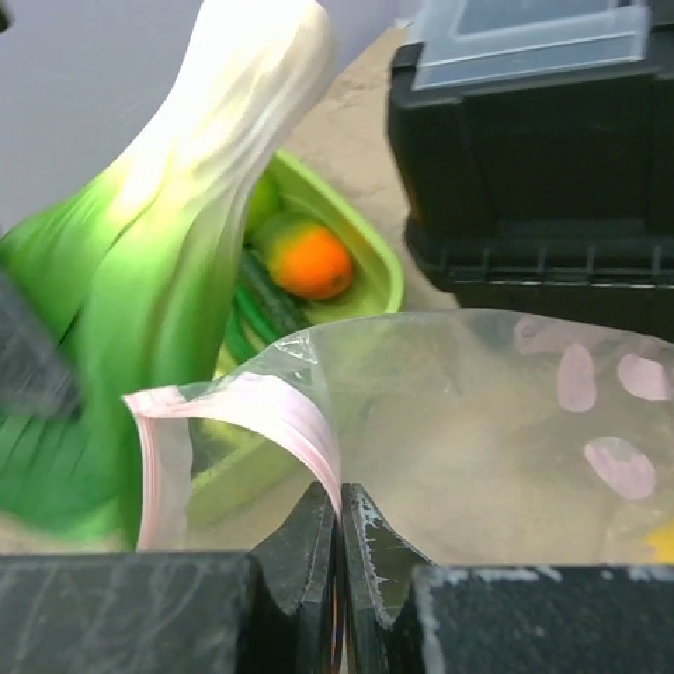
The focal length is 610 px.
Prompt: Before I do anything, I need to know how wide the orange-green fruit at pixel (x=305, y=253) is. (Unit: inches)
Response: roughly 2.6 in

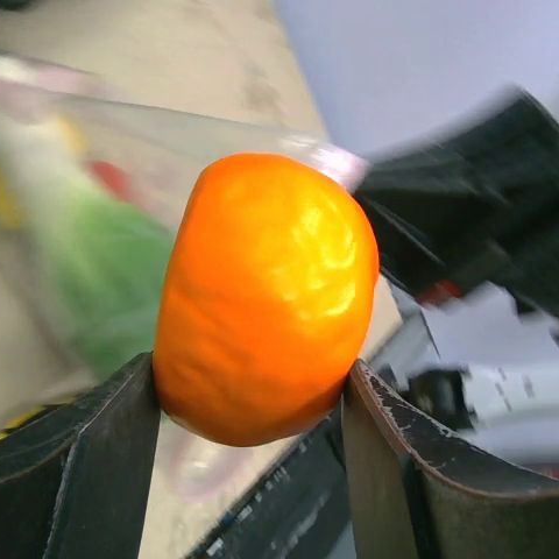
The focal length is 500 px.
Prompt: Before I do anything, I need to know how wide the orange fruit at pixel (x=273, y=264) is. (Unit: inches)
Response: roughly 2.0 in

